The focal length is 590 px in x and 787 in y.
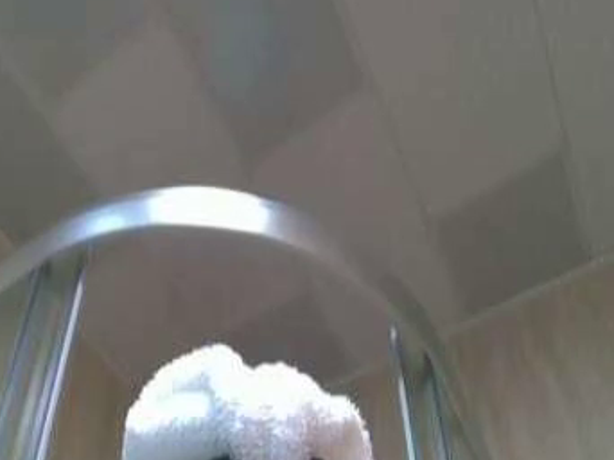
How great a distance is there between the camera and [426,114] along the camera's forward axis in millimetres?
1209

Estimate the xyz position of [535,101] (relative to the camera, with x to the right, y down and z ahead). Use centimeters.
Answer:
(43.3, -18.2, 119.7)

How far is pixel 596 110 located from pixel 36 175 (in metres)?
1.17

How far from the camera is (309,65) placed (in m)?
1.16

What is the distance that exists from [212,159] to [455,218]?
53.6cm

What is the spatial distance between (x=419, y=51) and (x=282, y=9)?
263 mm

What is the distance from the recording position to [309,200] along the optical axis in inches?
51.34

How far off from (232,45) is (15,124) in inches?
19.99

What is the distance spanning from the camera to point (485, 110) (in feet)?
3.95

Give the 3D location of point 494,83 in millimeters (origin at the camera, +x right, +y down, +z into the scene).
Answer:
(351, -206, 1180)

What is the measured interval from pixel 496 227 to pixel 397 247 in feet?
0.69

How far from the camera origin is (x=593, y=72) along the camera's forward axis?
1.17 metres

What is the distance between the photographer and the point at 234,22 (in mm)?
1122

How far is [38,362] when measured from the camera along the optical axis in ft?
2.49

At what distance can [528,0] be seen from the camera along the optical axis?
110.5cm

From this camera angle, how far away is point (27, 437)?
2.220 ft

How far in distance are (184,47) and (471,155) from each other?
1.982 ft

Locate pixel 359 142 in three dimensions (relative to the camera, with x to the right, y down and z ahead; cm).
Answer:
(10.4, -13.2, 123.8)
